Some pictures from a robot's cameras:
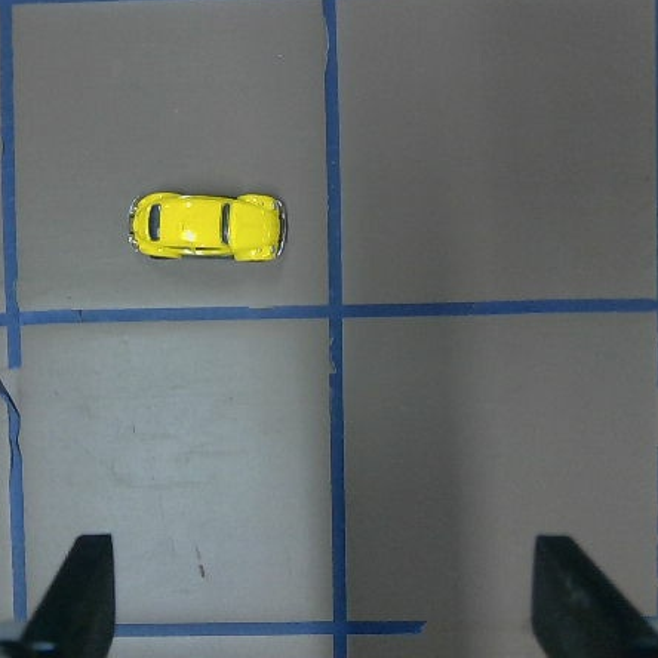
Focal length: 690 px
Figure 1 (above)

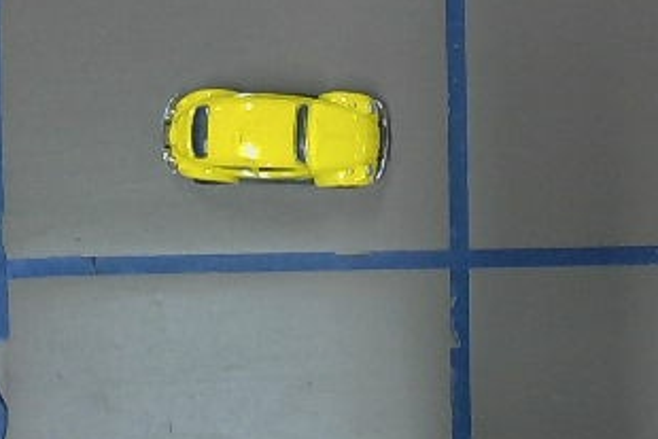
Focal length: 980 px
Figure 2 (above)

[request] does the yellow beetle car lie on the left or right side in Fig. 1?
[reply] Left.
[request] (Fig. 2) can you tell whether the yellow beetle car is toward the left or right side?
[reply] Left.
